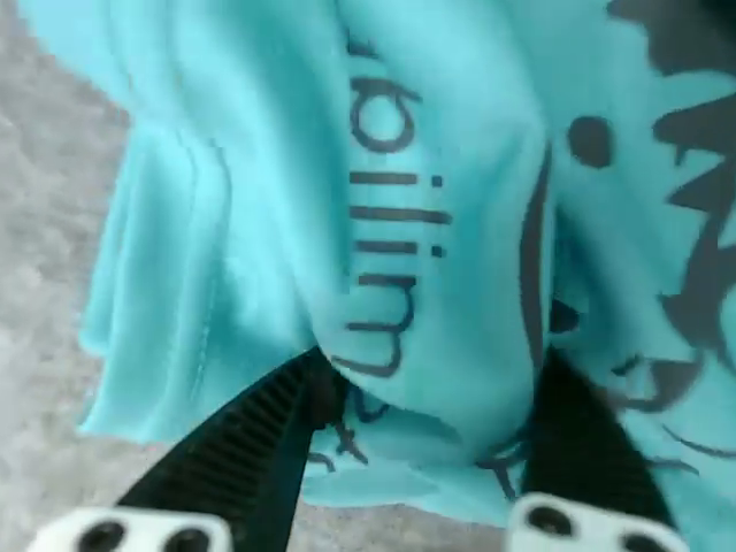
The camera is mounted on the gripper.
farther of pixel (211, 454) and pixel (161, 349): pixel (161, 349)
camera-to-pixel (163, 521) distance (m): 0.075
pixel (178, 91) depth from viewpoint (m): 0.090
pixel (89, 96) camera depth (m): 0.097
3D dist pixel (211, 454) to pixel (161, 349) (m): 0.035
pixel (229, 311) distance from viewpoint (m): 0.115
